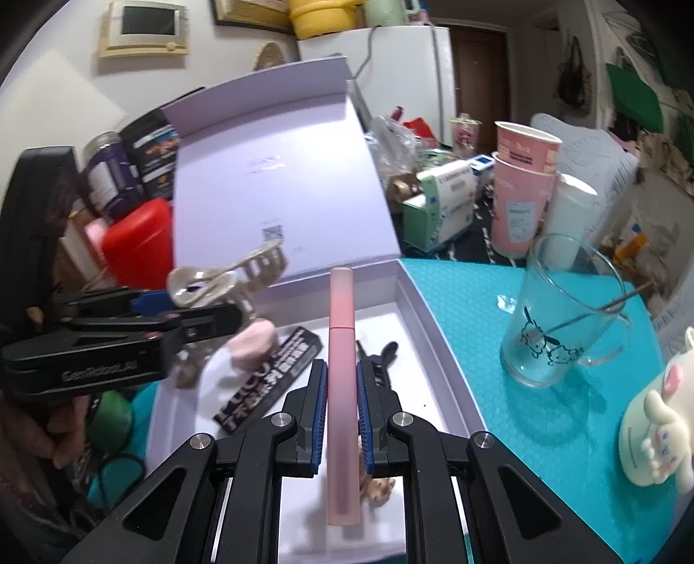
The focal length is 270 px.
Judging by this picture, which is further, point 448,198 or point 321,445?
point 448,198

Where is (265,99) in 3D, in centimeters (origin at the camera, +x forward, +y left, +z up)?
(24.6, 9.1, 23.5)

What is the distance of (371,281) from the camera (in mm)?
252

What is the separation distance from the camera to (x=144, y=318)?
0.101 metres

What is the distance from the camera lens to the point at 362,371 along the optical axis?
0.110 metres

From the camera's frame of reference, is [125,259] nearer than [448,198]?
Yes

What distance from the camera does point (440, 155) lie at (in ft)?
1.252

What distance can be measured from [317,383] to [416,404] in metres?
0.126

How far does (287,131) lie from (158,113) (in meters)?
0.193

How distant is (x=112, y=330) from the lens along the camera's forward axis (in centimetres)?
8.7

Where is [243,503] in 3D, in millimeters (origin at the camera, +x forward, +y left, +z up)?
(45, 23, -48)

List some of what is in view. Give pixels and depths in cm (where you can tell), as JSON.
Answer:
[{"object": "pink round compact", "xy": [253, 345], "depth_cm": 23.1}, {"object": "white character bottle", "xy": [659, 425]}, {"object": "spoon", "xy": [594, 312]}, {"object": "black printed stick", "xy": [268, 382], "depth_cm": 20.4}, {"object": "teal mat", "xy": [463, 311], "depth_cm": 25.2}, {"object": "long pink tube", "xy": [342, 369], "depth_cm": 11.6}]

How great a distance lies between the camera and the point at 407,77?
628 mm

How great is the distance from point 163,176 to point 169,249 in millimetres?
124

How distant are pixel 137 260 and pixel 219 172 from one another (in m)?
0.128

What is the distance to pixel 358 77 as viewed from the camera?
66.1cm

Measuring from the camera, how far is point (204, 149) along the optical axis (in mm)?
251
